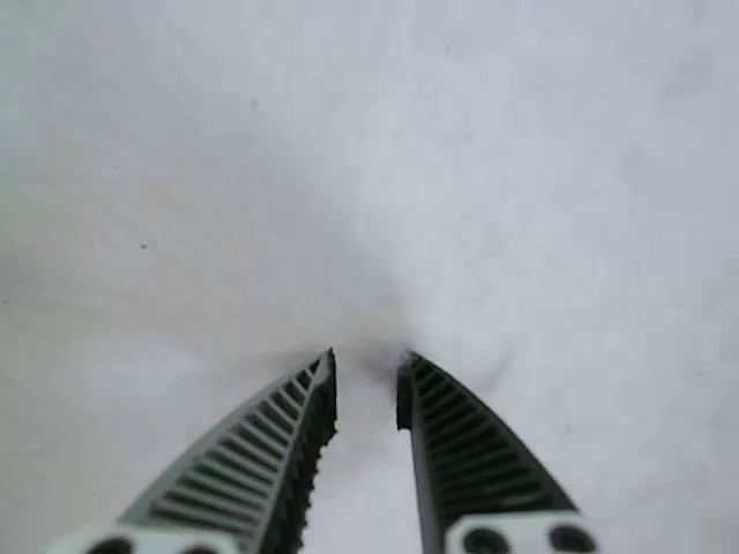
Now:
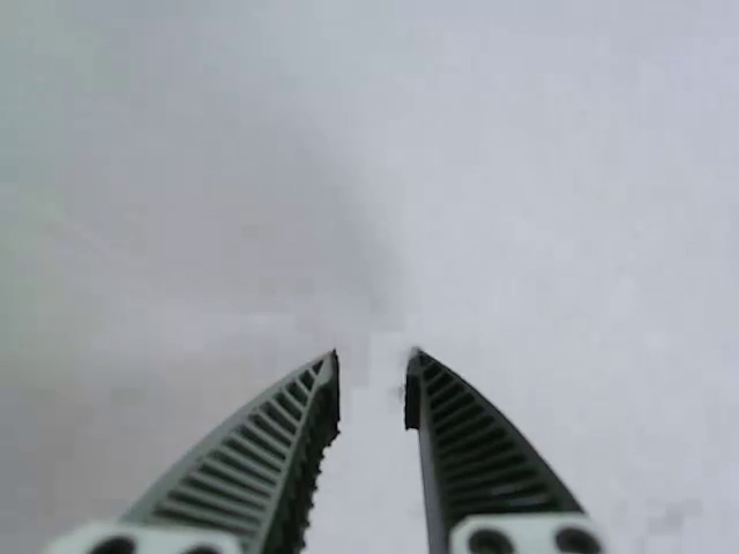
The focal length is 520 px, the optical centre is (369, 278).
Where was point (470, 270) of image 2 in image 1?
[202, 162]
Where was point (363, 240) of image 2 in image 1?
[62, 154]
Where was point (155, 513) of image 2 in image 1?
on the gripper
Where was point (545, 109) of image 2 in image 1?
out of view
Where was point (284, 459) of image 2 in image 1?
on the gripper
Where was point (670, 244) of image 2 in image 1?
[432, 70]
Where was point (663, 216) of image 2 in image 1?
[414, 35]
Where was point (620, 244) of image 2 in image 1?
[371, 85]
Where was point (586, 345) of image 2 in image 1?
[366, 221]
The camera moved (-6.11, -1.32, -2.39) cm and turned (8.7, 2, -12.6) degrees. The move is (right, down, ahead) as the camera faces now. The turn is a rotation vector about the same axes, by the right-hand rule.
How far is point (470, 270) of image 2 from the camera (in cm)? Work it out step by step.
In image 1: (202, 162)
Lens distortion: small
With the camera's turn undone = (202, 162) rotated by (-8.7, -2, 12.6) degrees = (207, 207)
Disparity in x = 207 - 470 = -263 px
Pixels from centre = 207 - 369 = -162 px
Depth = (focal length × move right - pixels from centre × move ahead) / disparity = (520 × (-6.11) - (-162) × (-2.39)) / (-263) = (-3177.2 - 387.18) / (-263) = -3564.38 / (-263) = 13.6 cm
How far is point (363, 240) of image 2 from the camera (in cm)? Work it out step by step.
In image 1: (62, 154)
Lens distortion: small
With the camera's turn undone = (62, 154) rotated by (-8.7, -2, 12.6) degrees = (74, 168)
Disparity in x = 74 - 363 = -289 px
Pixels from centre = 74 - 369 = -295 px
Depth = (focal length × move right - pixels from centre × move ahead) / disparity = (520 × (-6.11) - (-295) × (-2.39)) / (-289) = (-3177.2 - 705.05) / (-289) = -3882.25 / (-289) = 13.4 cm
